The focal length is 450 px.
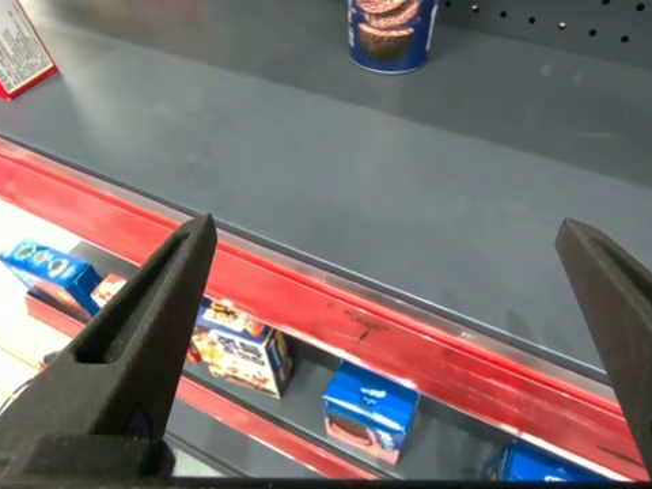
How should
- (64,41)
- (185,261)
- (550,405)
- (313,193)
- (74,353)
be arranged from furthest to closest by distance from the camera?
(64,41) → (313,193) → (550,405) → (185,261) → (74,353)

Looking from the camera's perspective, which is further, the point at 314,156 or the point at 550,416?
the point at 314,156

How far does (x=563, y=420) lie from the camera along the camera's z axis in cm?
23.7

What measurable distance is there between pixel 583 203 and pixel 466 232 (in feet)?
0.316

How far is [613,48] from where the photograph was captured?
1.253ft

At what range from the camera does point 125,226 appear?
0.321m

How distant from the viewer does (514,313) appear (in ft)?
0.826

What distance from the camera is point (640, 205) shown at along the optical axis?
0.306 m

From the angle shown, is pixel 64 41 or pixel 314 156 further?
pixel 64 41

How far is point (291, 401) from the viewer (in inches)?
22.59

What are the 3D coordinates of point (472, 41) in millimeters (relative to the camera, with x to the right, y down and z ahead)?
(144, -201, 427)

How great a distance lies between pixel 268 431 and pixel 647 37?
0.594m

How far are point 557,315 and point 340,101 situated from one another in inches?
9.44

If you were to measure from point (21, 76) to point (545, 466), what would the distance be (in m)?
0.557

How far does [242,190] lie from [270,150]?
45 mm

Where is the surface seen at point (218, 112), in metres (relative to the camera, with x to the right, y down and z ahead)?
(-0.087, -0.107, 0.365)

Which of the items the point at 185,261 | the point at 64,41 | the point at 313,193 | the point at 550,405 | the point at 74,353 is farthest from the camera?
the point at 64,41

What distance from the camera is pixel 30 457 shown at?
0.061m

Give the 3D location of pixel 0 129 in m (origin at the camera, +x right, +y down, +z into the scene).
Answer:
(-0.247, -0.087, 0.352)

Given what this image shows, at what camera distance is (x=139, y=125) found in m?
0.356

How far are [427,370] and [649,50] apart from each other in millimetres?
348

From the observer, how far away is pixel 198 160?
33.2cm
